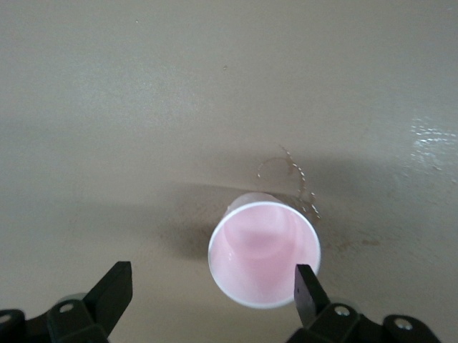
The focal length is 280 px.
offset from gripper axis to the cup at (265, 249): 1.7 inches to the right, 0.8 inches down.
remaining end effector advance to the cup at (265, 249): 4.3 inches.
